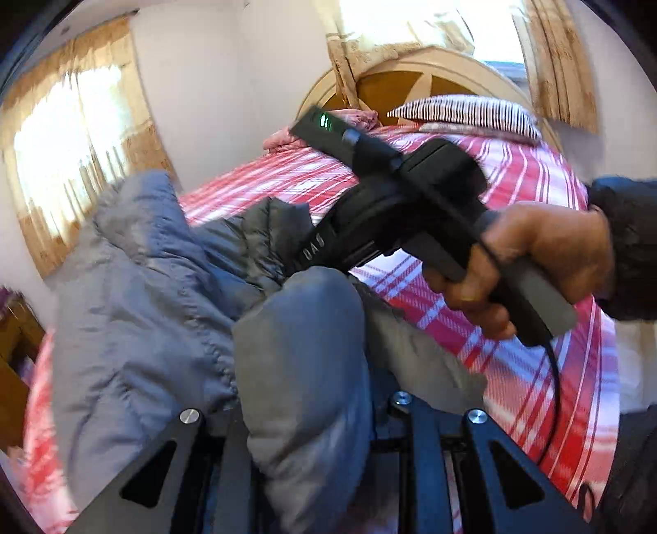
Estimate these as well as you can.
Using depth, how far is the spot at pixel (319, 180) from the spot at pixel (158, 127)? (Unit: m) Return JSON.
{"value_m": 1.863}
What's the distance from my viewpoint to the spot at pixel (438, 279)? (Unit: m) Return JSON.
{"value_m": 0.138}
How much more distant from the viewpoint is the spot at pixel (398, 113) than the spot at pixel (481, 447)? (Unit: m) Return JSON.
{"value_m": 0.798}
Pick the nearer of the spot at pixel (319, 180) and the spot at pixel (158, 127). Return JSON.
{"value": "spot at pixel (319, 180)"}
